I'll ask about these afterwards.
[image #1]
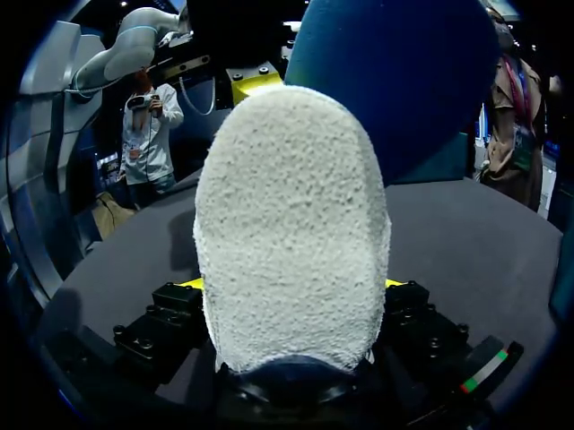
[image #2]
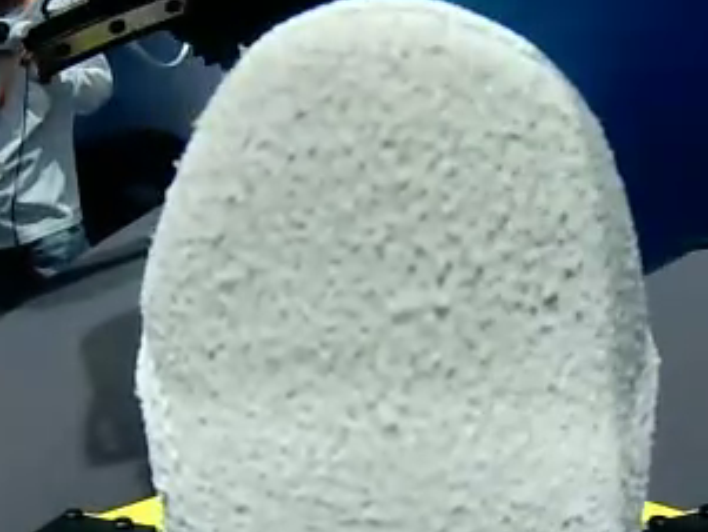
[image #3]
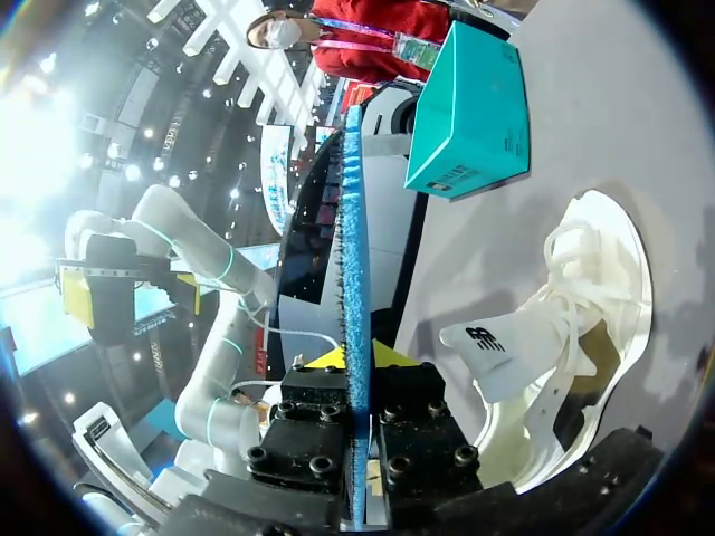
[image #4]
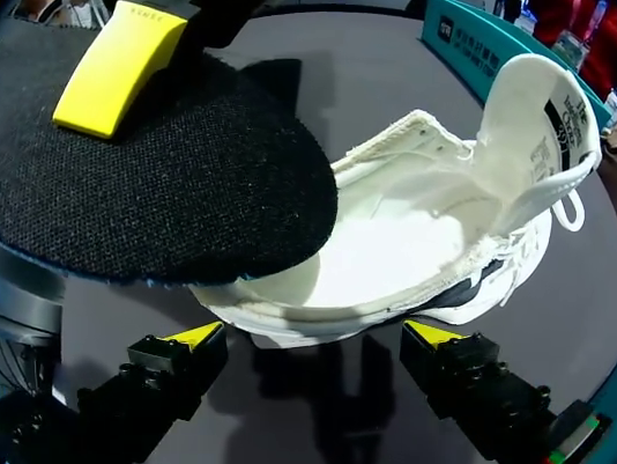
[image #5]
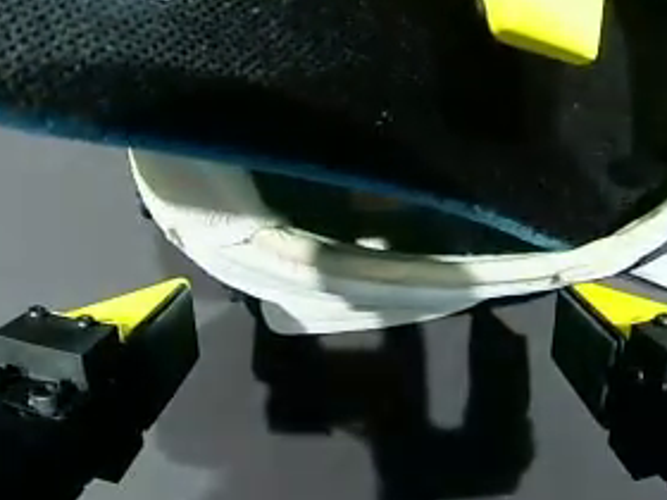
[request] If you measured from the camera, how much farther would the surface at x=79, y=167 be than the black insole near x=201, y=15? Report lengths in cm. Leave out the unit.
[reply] 16.5
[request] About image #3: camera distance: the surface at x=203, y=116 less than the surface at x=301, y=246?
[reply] No
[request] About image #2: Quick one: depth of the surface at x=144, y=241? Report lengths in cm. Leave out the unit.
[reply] 60.3
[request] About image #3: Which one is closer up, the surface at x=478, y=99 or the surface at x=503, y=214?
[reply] surface at x=478, y=99
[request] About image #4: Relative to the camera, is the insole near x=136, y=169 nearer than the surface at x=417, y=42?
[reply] Yes
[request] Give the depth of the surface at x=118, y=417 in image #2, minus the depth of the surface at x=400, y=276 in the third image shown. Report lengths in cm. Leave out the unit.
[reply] -243.2
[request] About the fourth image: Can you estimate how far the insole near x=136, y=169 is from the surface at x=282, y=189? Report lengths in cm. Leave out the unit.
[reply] 4.1
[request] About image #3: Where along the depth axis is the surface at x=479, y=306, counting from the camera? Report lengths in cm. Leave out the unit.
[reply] 38.4
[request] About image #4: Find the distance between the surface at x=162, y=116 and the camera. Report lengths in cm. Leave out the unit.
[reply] 5.3
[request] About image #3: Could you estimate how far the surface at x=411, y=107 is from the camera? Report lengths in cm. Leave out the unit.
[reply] 241.7
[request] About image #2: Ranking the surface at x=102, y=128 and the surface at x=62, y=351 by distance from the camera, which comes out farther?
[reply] surface at x=102, y=128
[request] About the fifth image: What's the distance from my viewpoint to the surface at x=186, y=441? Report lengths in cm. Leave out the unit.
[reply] 18.5
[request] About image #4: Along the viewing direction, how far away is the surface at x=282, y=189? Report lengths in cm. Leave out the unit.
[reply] 7.1
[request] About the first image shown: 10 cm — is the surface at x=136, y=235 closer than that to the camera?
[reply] No
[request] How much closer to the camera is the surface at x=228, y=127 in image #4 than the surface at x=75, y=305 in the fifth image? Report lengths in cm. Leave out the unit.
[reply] 13.3
